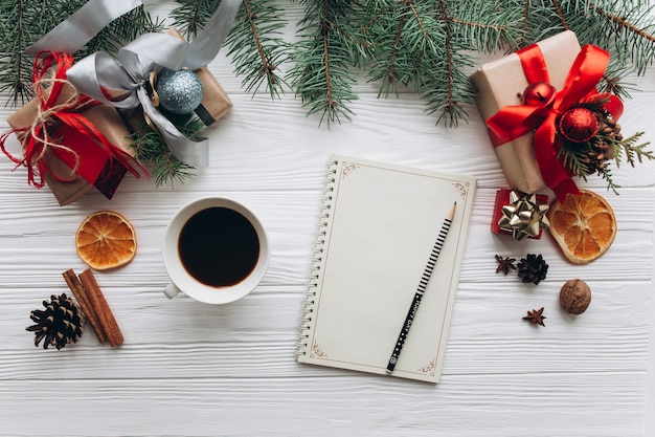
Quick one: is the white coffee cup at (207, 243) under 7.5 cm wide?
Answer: No
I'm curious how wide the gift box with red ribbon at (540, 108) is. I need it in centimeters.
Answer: 13.9 cm
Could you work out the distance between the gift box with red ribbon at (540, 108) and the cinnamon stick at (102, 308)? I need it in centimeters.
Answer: 47.1 cm
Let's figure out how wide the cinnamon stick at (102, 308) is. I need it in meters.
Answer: 0.014 m
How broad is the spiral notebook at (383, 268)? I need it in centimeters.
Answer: 14.6 cm
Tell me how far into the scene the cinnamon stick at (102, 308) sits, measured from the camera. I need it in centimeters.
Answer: 82.4 cm
